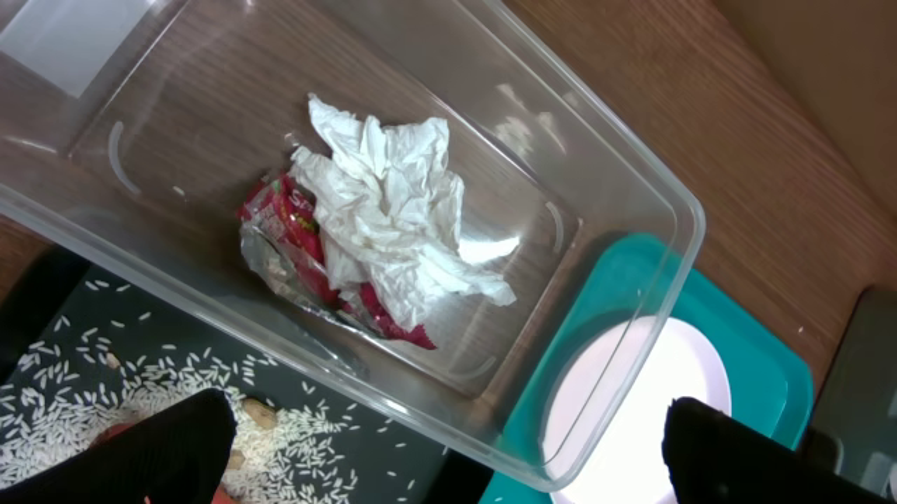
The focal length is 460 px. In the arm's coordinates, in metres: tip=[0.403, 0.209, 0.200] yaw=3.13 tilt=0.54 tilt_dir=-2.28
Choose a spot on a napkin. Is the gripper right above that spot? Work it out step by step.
Napkin: at (393, 210)
Where the gripper would land: (334, 298)
Error right in the image ≈ 0.032 m
Error up in the image ≈ 0.051 m
Image right, in the arm's axes = (cos(yaw), sin(yaw)) = (cos(3.13), sin(3.13)) = (-1.000, 0.012)
Image up, in the arm's axes = (-sin(yaw), cos(yaw)) = (-0.012, -1.000)
Move = error right × image right + error up × image up = 0.032 × (-1.000, 0.012) + 0.051 × (-0.012, -1.000) = (-0.033, -0.051) m
Goal = tip + move = (0.403, 0.209) + (-0.033, -0.051) = (0.370, 0.158) m
Distance to move = √((-0.033)² + (-0.051)²) = 0.061 m
Lined up (within 0.02 m)? 0.061 ≥ 0.02, so no
